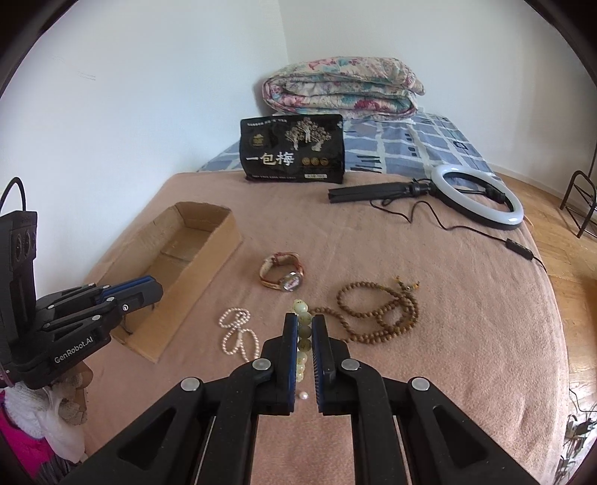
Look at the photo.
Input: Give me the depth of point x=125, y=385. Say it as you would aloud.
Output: twenty-two centimetres
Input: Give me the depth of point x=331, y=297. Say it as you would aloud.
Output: twenty-nine centimetres
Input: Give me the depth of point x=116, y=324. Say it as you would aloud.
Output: twelve centimetres
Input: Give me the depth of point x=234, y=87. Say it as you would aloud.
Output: seventy-seven centimetres
